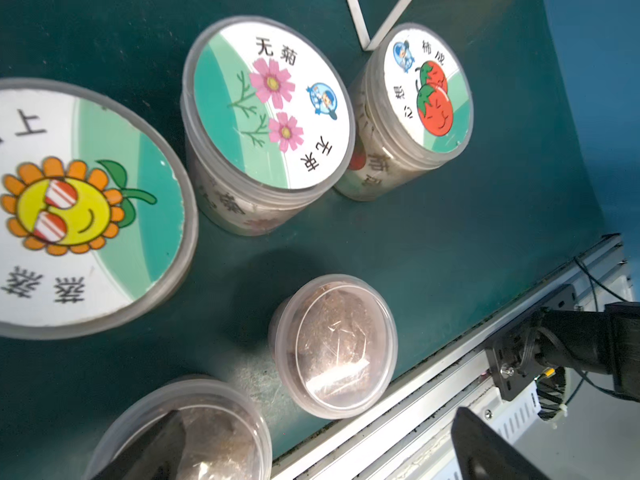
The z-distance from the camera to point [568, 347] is 285 mm.
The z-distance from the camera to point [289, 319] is 152 mm.
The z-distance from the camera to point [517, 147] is 376 mm.
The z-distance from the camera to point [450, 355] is 274 mm.
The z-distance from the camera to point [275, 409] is 192 mm.
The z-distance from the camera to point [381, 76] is 164 mm.
